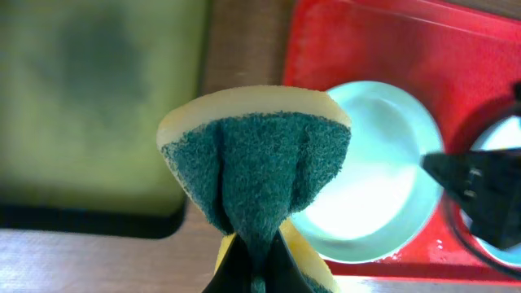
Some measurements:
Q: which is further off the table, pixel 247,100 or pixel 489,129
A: pixel 247,100
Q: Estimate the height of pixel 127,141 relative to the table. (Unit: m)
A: 0.000
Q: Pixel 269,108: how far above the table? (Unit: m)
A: 0.197
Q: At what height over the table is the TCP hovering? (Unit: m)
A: 0.173
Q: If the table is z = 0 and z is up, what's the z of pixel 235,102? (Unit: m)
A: 0.193
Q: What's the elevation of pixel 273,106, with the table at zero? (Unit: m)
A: 0.197
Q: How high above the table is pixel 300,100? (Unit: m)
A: 0.197
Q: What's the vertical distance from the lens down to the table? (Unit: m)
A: 0.264
